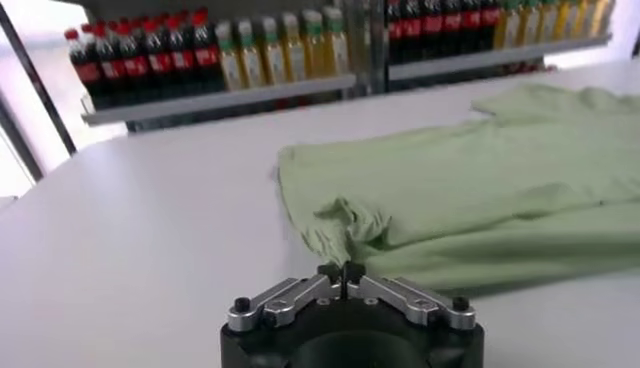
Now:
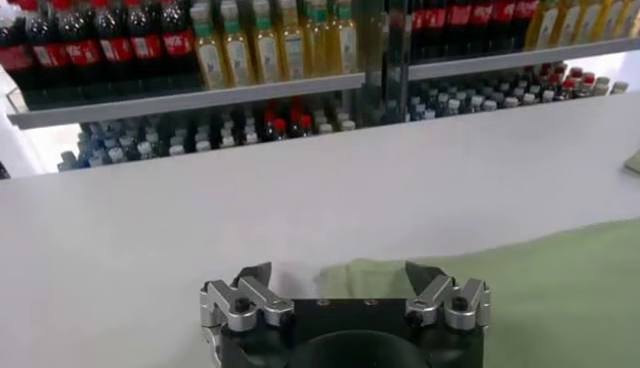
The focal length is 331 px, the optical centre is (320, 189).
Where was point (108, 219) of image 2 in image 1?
[171, 152]
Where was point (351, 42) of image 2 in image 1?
[342, 50]
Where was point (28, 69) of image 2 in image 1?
[97, 80]
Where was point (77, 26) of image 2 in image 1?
[133, 46]
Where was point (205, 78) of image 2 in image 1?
[227, 83]
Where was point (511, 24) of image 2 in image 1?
[479, 30]
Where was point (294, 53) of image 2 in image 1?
[297, 60]
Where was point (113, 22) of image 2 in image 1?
[158, 42]
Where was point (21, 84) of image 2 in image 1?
[91, 91]
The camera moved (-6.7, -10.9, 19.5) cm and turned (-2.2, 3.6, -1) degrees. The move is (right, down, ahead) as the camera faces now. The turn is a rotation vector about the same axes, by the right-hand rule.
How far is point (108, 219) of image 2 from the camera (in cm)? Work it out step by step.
Match in image 1: (171, 152)
Lens distortion: small
With the camera's turn undone = (171, 152) rotated by (2.2, -3.6, 1) degrees = (145, 135)
Disparity in y = 135 - 219 = -84 px
Pixels from centre = 135 - 189 = -54 px
Depth = (focal length · move down - pixels from centre · move ahead) / disparity = (331 · (-10.9) - (-54) · 19.5) / (-84) = (-3607.9 - (-1053)) / (-84) = -2554.9 / (-84) = 30.4 cm
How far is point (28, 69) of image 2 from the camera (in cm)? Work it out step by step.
Match in image 1: (97, 80)
Lens distortion: small
With the camera's turn undone = (97, 80) rotated by (2.2, -3.6, 1) degrees = (64, 56)
Disparity in x = 64 - 28 = 36 px
Pixels from centre = 64 - 320 = -256 px
Depth = (focal length · move right - pixels from centre · move ahead) / disparity = (331 · (-6.7) - (-256) · 19.5) / 36 = (-2217.7 - (-4992)) / 36 = 2774.3 / 36 = 77.1 cm
